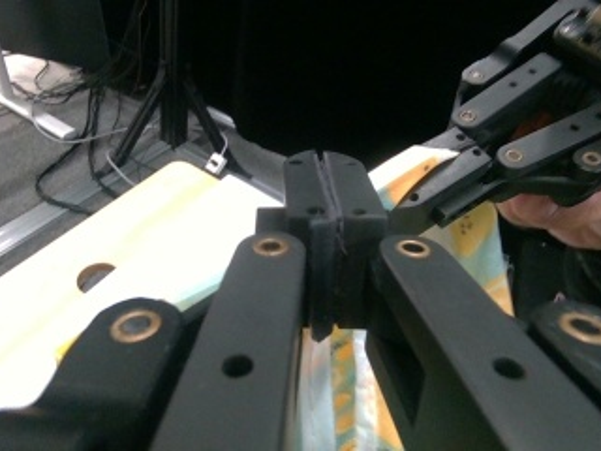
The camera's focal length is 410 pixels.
Quick one: depth of the spot at pixel (83, 160)?
Answer:
about 1474 millimetres
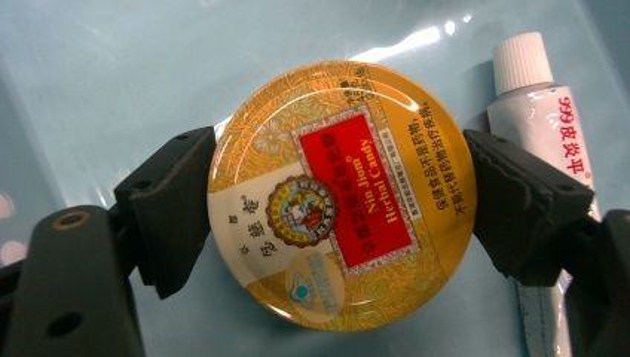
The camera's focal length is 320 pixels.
Quick one: depth of the spot at pixel (525, 158)?
Answer:
about 75 millimetres
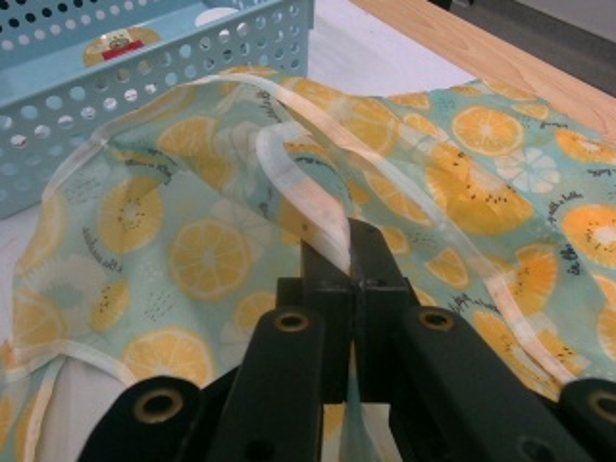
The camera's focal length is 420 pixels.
Quick one: depth of the spot at pixel (176, 62)?
Answer:
about 278 millimetres
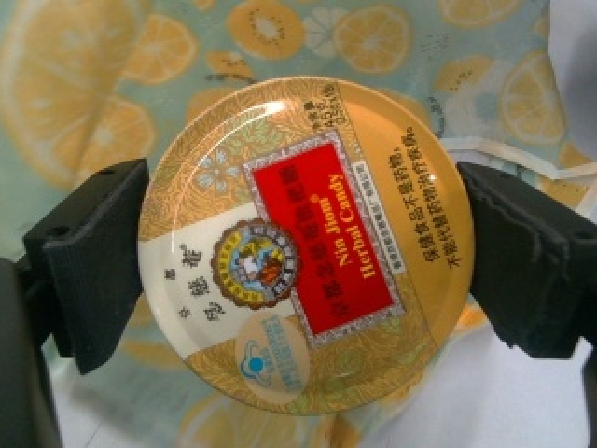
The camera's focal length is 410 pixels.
Quick one: depth of the spot at pixel (338, 126)?
Answer:
about 80 millimetres
